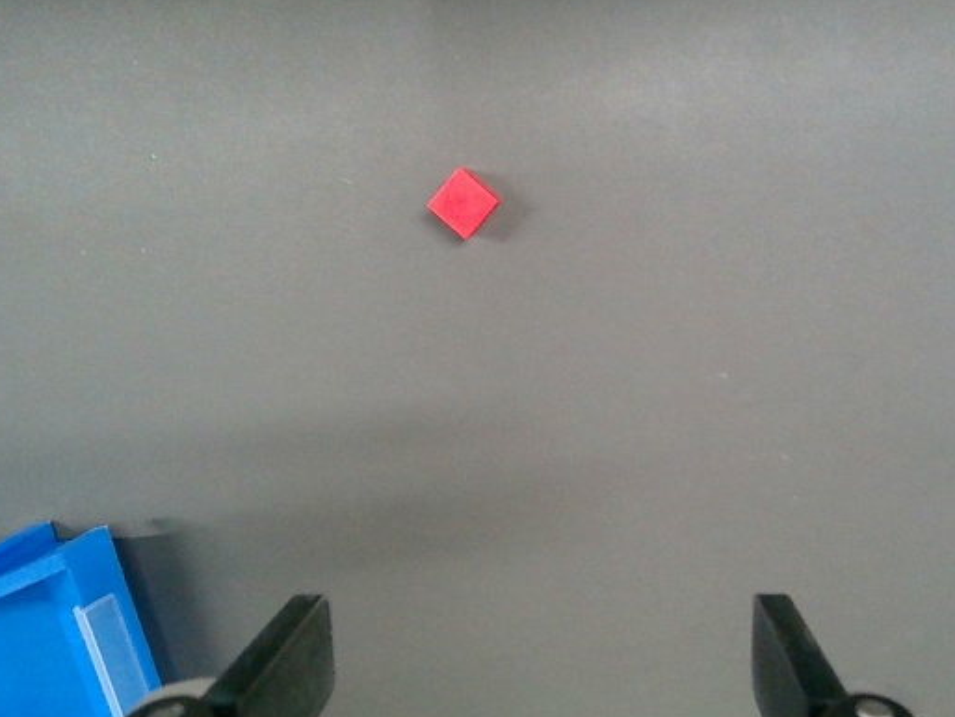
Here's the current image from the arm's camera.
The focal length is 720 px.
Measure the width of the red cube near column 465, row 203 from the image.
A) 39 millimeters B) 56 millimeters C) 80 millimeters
A
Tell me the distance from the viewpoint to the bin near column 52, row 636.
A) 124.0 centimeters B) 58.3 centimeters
B
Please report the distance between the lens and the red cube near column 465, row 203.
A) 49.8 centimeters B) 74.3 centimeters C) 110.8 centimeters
A
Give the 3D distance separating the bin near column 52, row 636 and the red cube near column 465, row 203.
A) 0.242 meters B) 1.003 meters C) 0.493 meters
C
